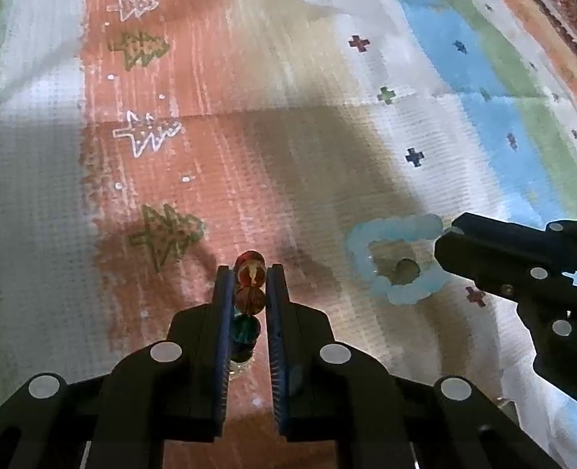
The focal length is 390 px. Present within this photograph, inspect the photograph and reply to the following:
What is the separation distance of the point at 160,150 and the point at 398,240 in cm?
16.6

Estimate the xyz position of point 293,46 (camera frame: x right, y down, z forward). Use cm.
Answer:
(0.6, -15.0, 29.1)

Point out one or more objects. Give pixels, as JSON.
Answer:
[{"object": "pale blue bead bracelet", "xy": [396, 258]}]

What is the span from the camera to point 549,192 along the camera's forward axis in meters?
0.347

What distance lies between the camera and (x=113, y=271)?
194mm

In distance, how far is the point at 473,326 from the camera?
251 millimetres

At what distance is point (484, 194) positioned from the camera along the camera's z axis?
303 mm

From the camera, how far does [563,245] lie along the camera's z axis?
135 millimetres

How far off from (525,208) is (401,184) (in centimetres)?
14.7

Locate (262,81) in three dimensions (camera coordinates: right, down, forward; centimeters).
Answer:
(-1.8, -11.1, 27.0)

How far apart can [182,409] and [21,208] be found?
0.177 m

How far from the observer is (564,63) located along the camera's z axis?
52.1 centimetres

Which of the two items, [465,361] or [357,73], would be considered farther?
[357,73]

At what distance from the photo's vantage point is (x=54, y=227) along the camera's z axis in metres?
0.188

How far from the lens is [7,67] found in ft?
0.663

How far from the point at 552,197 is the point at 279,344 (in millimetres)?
387

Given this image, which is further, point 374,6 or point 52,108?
point 374,6

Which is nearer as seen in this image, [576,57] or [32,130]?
[32,130]
